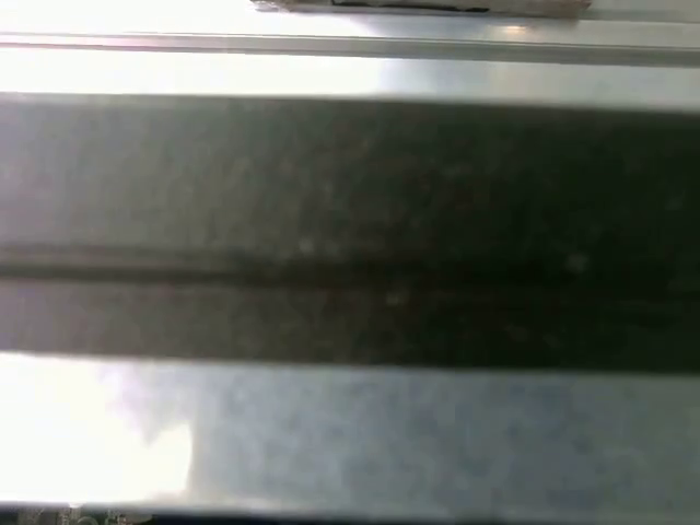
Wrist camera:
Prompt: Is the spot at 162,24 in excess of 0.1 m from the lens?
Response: Yes

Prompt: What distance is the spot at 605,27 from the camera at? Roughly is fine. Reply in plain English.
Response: I'd estimate 0.20 m.

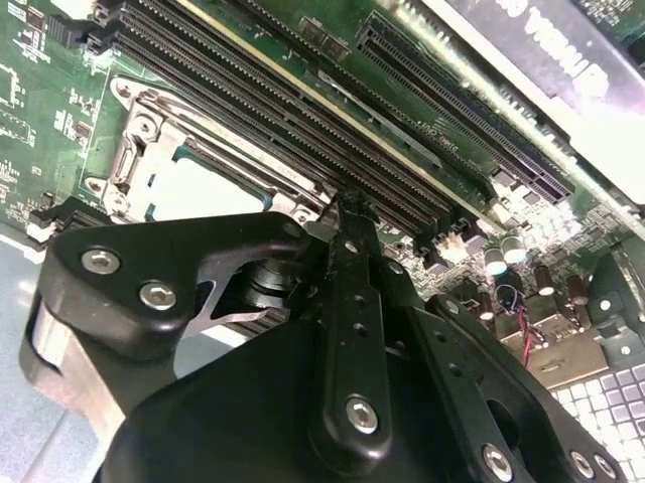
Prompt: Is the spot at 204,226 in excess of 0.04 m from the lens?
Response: Yes

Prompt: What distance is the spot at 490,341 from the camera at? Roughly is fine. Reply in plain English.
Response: I'd estimate 0.11 m.

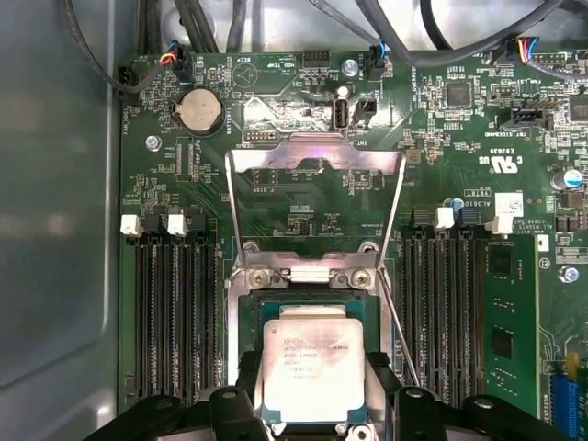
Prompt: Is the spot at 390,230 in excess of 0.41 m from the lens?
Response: No

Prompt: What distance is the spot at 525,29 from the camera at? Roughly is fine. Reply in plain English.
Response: I'd estimate 0.16 m.

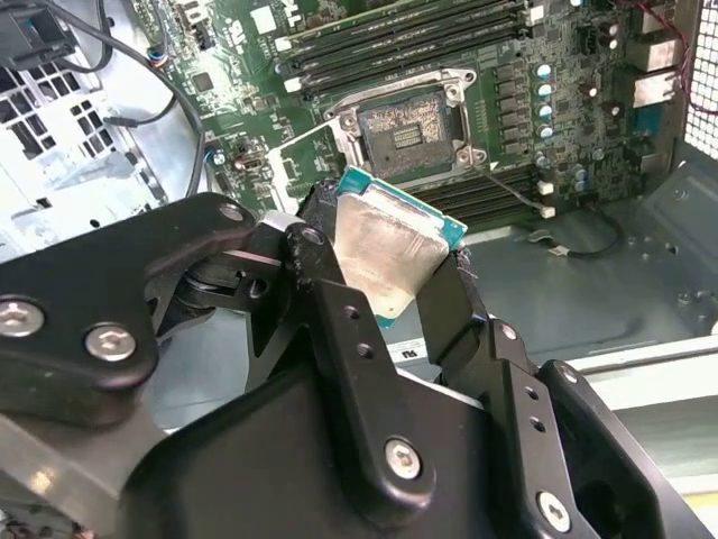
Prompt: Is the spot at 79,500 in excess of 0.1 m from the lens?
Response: No

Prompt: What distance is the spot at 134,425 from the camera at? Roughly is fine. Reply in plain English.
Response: I'd estimate 0.06 m.

